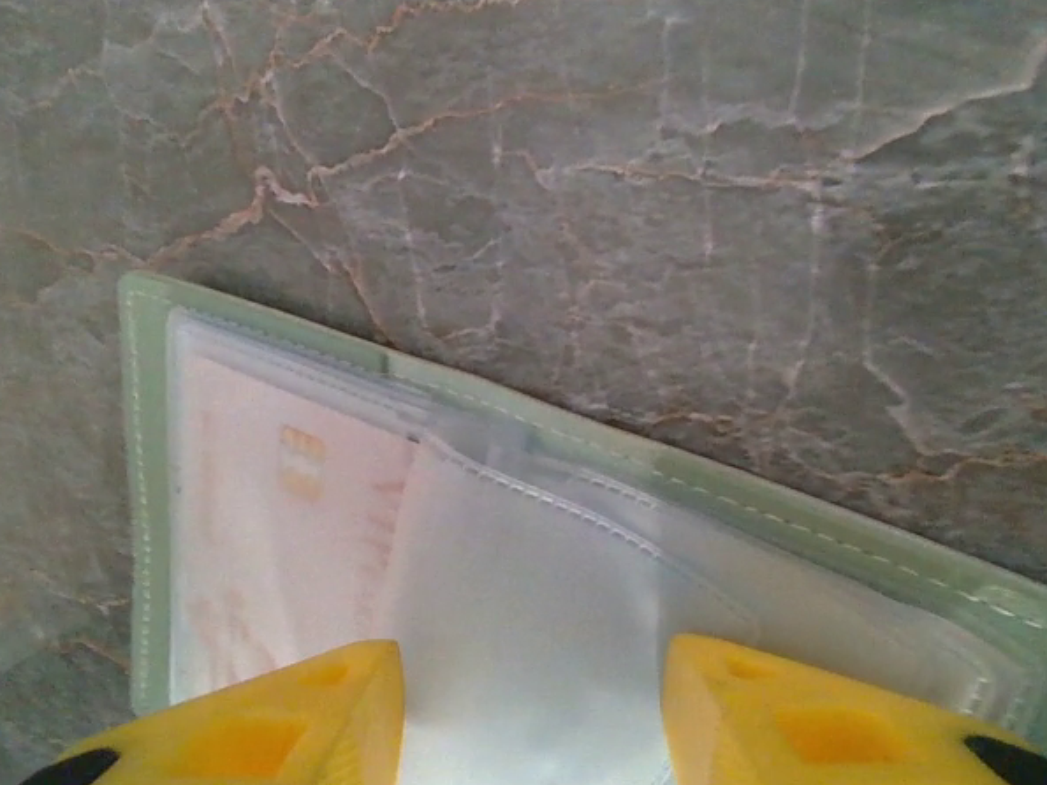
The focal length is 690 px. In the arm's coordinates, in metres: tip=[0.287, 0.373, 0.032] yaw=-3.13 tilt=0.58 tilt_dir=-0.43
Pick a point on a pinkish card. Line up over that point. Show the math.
Pinkish card: pixel (277, 520)
Spot straight below the gripper: (548, 650)
Offset right in the picture ≈ -0.053 m
Offset up in the picture ≈ 0.010 m
Picture right, in the arm's axes = (cos(yaw), sin(yaw)) = (cos(-3.13), sin(-3.13)) = (-1.000, -0.012)
Picture up, in the arm's axes = (-sin(yaw), cos(yaw)) = (0.012, -1.000)
Move = offset right · picture right + offset up · picture up = -0.053 · (-1.000, -0.012) + 0.010 · (0.012, -1.000) = (0.053, -0.009) m
Target = tip + move = (0.287, 0.373) + (0.053, -0.009) = (0.340, 0.364) m
Distance to move = √(0.053² + (-0.009)²) = 0.054 m
Lined up to begin with (within 0.02 m)? 0.054 ≥ 0.02, so no
